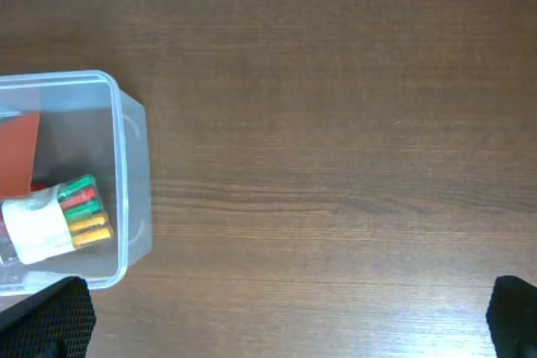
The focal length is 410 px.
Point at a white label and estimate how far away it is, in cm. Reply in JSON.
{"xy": [36, 222], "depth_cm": 39.6}
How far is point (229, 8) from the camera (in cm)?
46.0
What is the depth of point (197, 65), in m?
0.455
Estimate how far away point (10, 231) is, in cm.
39.6
